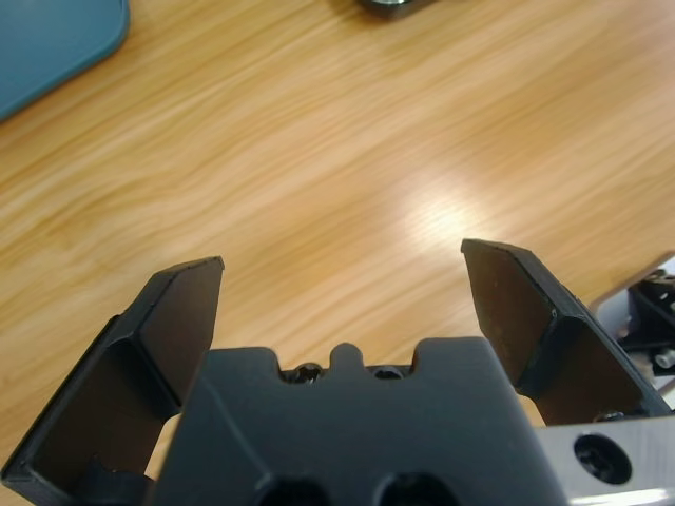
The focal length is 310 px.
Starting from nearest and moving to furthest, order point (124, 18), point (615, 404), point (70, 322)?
1. point (615, 404)
2. point (124, 18)
3. point (70, 322)

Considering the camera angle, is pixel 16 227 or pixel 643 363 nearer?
pixel 16 227

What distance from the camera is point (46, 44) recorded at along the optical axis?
0.694ft

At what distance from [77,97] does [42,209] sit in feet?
0.282

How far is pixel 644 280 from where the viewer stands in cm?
26.9

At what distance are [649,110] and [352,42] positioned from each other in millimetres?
265

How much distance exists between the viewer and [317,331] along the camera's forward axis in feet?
0.857

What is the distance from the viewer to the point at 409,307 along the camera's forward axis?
0.266 meters

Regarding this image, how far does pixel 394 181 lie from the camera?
0.251 metres

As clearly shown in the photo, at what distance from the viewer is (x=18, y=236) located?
22.9 cm

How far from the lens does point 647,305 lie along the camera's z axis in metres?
0.263

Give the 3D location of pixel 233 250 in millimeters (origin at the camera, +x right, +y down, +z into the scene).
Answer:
(-87, -18, 246)

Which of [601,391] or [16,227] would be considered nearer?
[601,391]

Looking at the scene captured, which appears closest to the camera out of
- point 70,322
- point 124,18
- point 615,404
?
point 615,404

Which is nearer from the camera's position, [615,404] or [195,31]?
[615,404]

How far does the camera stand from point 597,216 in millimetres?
272

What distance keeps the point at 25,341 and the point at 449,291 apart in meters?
0.344

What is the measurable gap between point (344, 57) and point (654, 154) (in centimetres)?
28.5

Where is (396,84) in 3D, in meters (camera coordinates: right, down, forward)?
(0.040, -0.146, 0.242)

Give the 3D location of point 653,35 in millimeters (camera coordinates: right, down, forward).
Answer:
(273, -210, 256)

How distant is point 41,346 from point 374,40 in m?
0.351

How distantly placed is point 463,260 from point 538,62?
0.560 feet

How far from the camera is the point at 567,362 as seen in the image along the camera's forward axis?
77 mm
